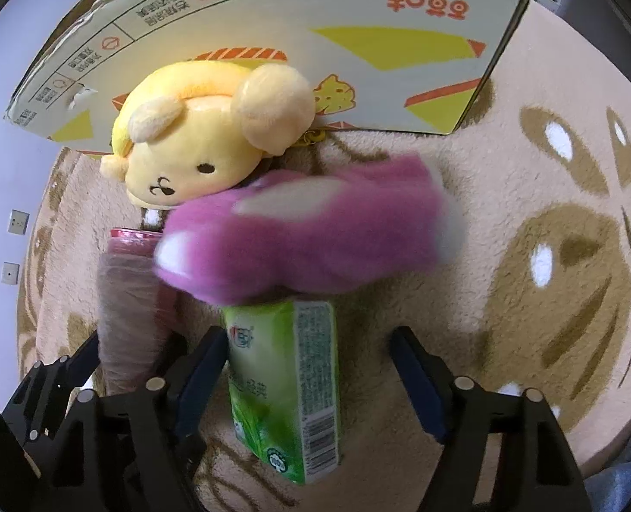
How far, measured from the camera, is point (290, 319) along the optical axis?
3.57 inches

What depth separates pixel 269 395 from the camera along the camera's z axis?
90 mm

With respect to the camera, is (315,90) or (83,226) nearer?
(315,90)

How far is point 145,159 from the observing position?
0.080 meters

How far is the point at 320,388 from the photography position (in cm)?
9.2

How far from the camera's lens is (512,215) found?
0.360 ft

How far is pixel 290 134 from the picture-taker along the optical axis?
8.4 cm

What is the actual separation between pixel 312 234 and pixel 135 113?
0.069 m

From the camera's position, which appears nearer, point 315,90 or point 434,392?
point 434,392

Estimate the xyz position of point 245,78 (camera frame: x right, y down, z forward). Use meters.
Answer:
(-0.021, -0.054, 0.065)

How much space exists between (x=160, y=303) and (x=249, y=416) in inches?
3.00

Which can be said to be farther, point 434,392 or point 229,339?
point 229,339

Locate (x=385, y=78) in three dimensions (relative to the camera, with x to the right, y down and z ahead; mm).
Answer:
(27, -68, 83)

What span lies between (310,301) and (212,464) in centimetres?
13.9

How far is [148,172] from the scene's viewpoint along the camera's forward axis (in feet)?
0.283

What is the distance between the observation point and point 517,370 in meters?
0.102

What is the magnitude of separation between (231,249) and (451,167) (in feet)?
0.367

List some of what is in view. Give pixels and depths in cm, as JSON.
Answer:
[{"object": "green tissue pack", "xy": [285, 383], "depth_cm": 8.7}]
